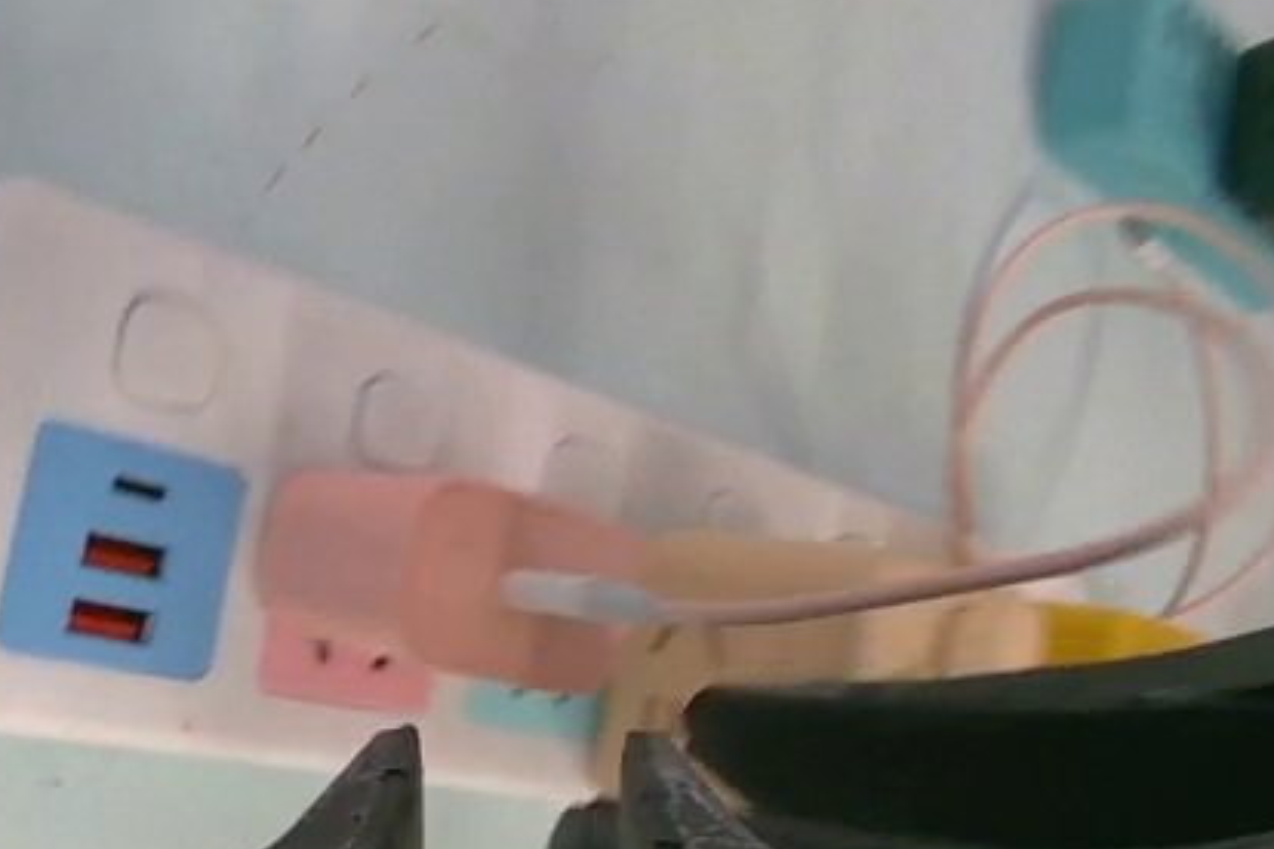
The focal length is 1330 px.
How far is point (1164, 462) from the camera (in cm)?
44.9
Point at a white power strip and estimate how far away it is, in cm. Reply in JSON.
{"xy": [118, 376], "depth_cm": 19.5}
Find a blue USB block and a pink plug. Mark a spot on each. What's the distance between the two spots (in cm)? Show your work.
Blue USB block: at (127, 512), depth: about 19.8 cm
Pink plug: at (383, 561), depth: about 18.5 cm
Difference across the image: about 4.0 cm
Depth difference = 19.8 - 18.5 = 1.3 cm
Total distance = sqrt(difference across the image^2 + depth difference^2) = sqrt(4.0^2 + 1.3^2) = 4.2 cm
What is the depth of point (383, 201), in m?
0.256
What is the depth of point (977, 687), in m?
0.180
